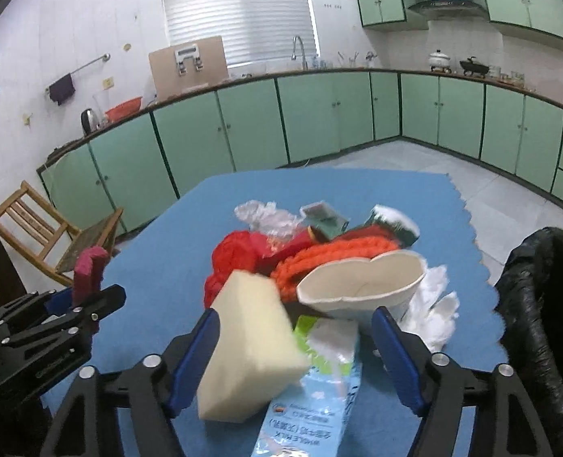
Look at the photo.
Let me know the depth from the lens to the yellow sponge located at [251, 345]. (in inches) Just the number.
4.7

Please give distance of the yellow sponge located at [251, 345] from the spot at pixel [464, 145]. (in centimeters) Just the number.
240.1

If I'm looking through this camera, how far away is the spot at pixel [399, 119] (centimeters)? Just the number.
222.7

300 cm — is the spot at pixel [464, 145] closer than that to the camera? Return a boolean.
true

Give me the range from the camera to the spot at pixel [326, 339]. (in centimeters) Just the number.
16.4

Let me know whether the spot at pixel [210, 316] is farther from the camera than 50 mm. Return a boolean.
true

